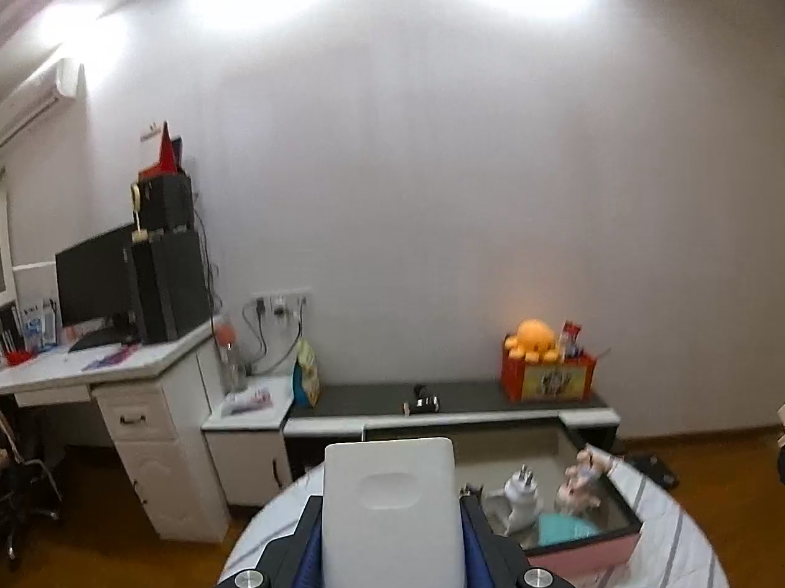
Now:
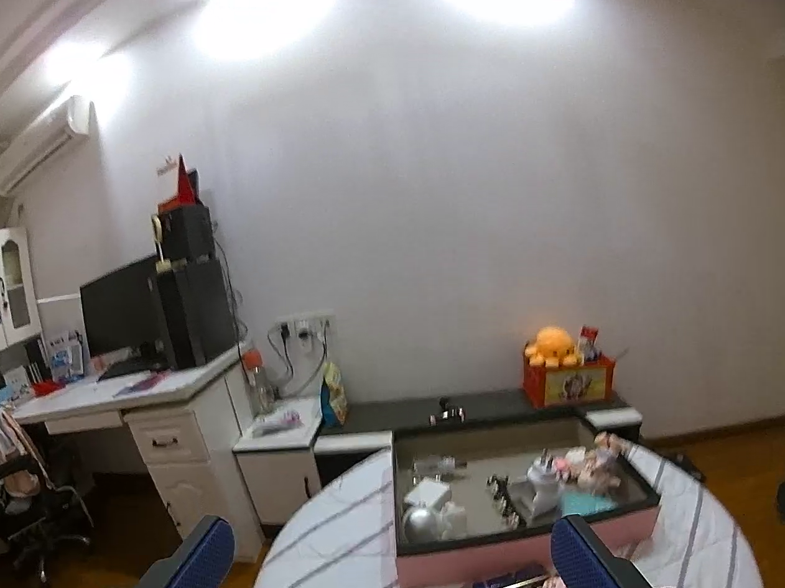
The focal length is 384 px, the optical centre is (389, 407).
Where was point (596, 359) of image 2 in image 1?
[577, 356]
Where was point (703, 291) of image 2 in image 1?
[691, 297]
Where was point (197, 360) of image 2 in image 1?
[169, 334]
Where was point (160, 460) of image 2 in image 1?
[127, 437]
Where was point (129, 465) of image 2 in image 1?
[98, 438]
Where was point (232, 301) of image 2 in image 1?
[208, 274]
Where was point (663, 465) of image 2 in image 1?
[644, 483]
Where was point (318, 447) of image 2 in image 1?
[288, 429]
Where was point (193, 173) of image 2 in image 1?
[177, 141]
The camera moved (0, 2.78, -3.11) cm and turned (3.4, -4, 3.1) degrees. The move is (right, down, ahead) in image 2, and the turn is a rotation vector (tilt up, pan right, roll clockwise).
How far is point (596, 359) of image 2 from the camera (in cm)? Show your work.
In image 1: (577, 356)
Lens distortion: too large to triangulate
Depth ≈ 132.2 cm
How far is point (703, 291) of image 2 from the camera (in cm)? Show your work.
In image 1: (691, 297)
Lens distortion: too large to triangulate
Depth ≈ 127.3 cm
